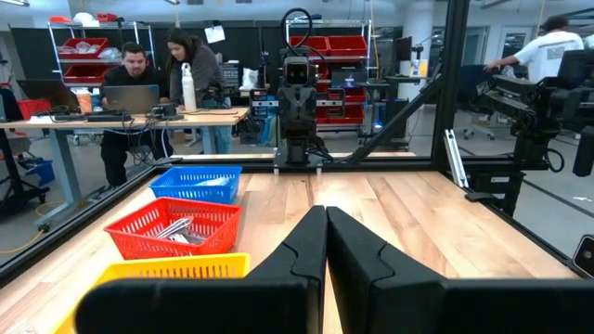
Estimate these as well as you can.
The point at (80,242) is 0 mm above the table.
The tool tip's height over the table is 206 mm.
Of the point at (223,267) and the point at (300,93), the point at (223,267) is lower.
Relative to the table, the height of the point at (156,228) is 18 mm.
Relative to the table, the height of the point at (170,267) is 53 mm.
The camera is 261 mm above the table.
